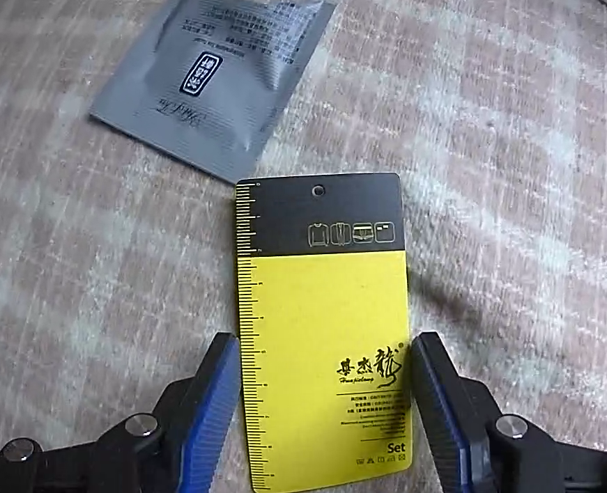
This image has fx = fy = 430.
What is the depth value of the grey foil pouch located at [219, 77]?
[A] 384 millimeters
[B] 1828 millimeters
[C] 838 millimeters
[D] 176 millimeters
[D]

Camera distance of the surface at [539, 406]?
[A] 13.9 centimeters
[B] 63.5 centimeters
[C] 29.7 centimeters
[A]

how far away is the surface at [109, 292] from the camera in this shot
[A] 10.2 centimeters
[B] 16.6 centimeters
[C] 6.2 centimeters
[B]

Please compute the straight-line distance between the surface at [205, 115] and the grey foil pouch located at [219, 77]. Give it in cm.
1.9 centimeters

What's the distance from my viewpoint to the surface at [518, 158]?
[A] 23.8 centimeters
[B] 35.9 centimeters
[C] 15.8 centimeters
[C]

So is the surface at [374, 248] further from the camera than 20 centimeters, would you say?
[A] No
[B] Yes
[A]

